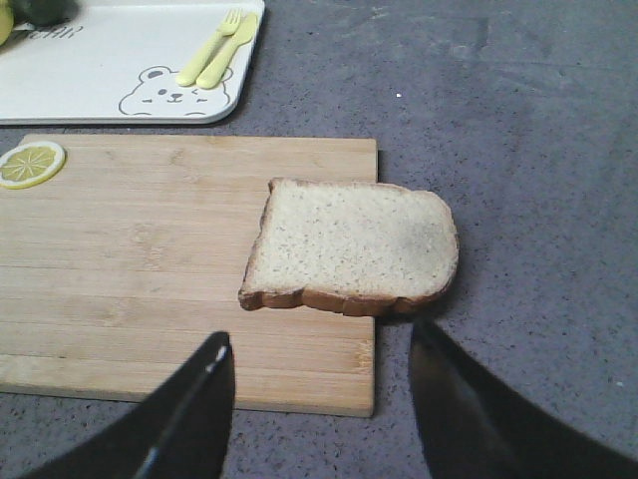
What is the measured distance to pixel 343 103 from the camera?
50.2 centimetres

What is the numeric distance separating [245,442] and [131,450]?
15 millimetres

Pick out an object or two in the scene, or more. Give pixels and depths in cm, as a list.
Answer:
- plain bread slice (351, 246): 33.4 cm

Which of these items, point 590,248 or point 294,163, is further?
point 294,163

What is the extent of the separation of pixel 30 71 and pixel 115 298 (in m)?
0.37

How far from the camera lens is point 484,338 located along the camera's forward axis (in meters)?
0.32

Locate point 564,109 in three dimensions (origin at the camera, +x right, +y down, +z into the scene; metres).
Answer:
(0.238, -0.113, 0.473)

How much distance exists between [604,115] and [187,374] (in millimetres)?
493

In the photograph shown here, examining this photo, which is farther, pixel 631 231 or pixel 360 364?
pixel 631 231

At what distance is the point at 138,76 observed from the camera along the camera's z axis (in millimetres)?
550

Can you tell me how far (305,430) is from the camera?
0.29 m

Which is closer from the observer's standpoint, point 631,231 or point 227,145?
point 631,231

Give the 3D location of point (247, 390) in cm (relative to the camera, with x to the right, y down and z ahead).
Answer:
(-1.2, 2.8, 8.4)

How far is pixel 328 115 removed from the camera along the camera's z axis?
489 millimetres

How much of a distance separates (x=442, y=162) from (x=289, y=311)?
0.20 m

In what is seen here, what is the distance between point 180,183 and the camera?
0.41m

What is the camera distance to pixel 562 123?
1.506 ft

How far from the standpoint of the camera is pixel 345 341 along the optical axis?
0.31m
